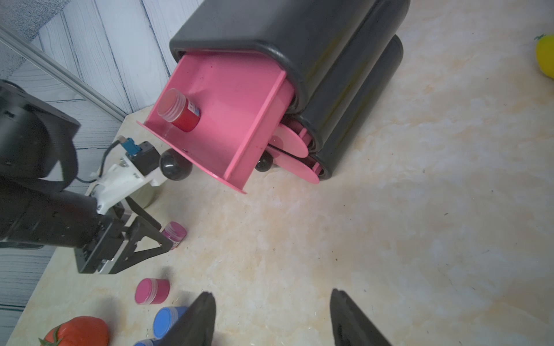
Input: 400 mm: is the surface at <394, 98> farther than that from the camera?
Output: No
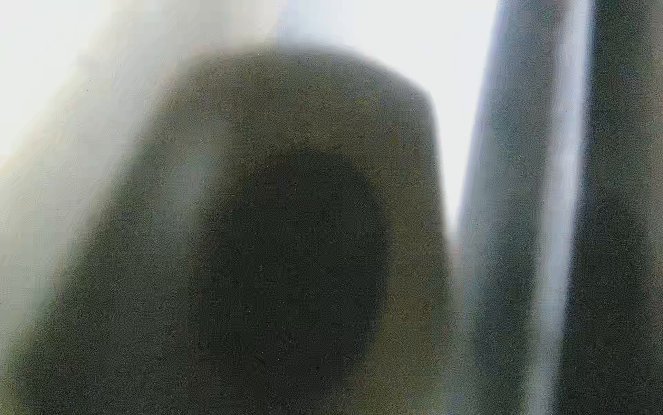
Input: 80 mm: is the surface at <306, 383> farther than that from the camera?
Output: No
